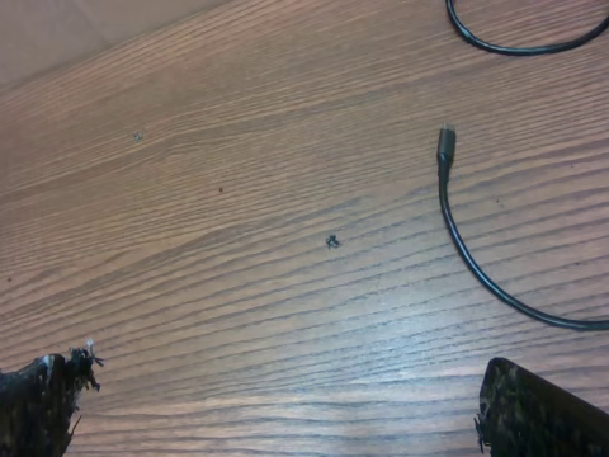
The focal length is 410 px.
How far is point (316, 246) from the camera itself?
28.9 cm

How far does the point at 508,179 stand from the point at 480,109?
5.8cm

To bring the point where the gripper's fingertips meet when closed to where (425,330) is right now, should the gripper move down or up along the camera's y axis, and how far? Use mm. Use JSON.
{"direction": "down", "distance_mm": 26}

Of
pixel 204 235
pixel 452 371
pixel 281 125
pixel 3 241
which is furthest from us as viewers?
pixel 3 241

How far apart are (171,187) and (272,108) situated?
108 millimetres

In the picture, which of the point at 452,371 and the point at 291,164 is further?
the point at 291,164

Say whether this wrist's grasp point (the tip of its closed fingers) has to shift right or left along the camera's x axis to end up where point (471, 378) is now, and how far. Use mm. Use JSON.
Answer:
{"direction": "right", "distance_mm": 98}

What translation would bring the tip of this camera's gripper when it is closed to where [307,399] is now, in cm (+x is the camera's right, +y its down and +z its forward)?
(0.7, 7.0, 15.6)

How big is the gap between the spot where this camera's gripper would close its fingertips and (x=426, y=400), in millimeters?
170

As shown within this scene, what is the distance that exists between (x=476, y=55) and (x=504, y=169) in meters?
0.101

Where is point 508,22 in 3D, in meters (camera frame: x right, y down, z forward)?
(0.155, -0.157, 0.318)

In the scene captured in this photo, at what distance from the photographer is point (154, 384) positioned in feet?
0.917

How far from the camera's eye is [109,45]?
1.457 feet

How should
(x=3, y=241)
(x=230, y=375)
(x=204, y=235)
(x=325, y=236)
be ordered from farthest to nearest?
(x=3, y=241), (x=204, y=235), (x=325, y=236), (x=230, y=375)

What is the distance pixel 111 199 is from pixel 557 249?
0.340 meters

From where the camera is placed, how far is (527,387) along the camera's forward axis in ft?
0.266

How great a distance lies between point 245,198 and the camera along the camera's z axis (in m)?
0.319

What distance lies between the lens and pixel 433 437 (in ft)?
0.746

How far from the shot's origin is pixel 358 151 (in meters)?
0.309

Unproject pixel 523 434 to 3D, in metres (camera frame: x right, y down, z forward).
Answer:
(0.043, 0.040, 0.083)

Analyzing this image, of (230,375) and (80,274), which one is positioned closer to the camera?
(230,375)

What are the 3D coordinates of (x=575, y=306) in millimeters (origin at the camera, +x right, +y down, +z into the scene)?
(150, 43, 234)

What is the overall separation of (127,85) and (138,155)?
9.5 cm

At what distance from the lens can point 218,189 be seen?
0.329 m

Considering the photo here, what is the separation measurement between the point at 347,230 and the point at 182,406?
16.2cm

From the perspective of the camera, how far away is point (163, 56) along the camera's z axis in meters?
0.412

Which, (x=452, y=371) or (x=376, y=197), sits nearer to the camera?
(x=452, y=371)
